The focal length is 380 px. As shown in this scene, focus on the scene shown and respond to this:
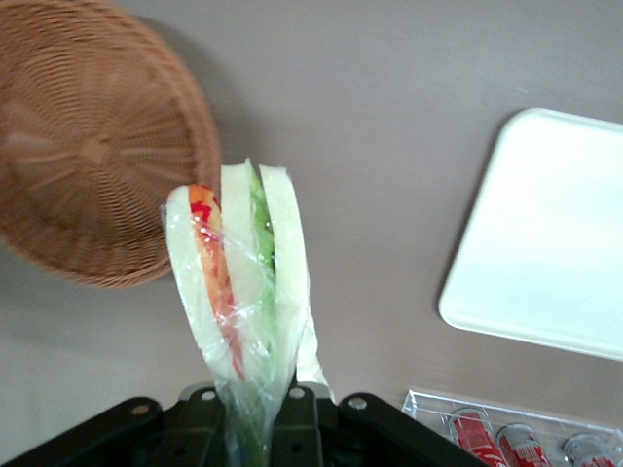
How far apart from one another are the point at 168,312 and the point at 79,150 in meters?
0.226

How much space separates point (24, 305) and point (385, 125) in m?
0.531

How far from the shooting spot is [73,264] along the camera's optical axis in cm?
43.5

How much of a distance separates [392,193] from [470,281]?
147 mm

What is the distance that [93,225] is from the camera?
0.447m

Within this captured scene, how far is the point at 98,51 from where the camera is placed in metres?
0.377

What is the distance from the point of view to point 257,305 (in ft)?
0.393

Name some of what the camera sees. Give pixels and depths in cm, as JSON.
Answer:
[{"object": "sandwich", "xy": [240, 293], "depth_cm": 12.0}]

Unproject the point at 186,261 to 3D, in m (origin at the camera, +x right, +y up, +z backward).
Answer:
(-0.041, -0.007, -0.121)

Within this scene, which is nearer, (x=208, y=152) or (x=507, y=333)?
(x=208, y=152)

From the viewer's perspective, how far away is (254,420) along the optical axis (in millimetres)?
111

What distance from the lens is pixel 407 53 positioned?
0.369 m

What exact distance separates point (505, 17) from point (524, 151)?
0.425ft

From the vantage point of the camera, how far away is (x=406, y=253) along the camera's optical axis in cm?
44.8

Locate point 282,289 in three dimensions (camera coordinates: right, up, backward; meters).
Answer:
(-0.010, -0.016, -0.121)

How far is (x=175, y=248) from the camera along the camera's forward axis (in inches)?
4.82

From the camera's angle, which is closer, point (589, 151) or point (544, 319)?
point (589, 151)
